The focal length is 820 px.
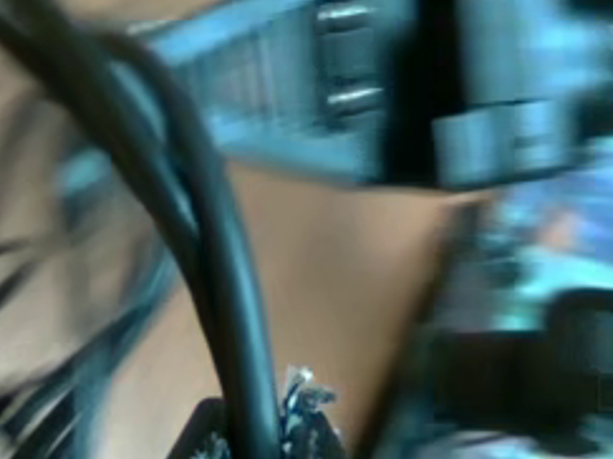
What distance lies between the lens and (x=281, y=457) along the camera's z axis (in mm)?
82

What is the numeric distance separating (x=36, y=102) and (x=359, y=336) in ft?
0.86

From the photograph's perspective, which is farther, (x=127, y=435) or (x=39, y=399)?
(x=127, y=435)

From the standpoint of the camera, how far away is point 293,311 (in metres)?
0.50

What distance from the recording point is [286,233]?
501mm

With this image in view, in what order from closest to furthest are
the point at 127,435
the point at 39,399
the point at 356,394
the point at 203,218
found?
the point at 203,218, the point at 39,399, the point at 127,435, the point at 356,394

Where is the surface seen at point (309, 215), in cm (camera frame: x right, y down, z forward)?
(0.1, -0.9, 52.0)

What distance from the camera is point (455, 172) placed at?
19.6 cm

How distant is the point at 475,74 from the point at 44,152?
24.9 cm

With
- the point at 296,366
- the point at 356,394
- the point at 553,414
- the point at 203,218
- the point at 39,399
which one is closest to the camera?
the point at 203,218

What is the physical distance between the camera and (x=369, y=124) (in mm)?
206

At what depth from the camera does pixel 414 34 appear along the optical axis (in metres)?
0.20

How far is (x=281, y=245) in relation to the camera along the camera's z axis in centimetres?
49.8

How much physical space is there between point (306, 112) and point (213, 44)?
2.9cm

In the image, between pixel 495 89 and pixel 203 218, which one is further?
pixel 495 89

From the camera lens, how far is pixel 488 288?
623mm

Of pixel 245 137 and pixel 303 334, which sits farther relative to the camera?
pixel 303 334

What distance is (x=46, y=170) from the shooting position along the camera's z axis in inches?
14.96

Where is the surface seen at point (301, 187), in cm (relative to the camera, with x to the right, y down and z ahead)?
(-0.4, -2.7, 51.9)

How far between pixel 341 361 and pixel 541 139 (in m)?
0.35

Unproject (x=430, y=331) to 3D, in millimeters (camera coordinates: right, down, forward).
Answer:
(84, 69, 574)

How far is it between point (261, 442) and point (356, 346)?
458mm

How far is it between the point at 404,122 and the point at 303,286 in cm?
30.8
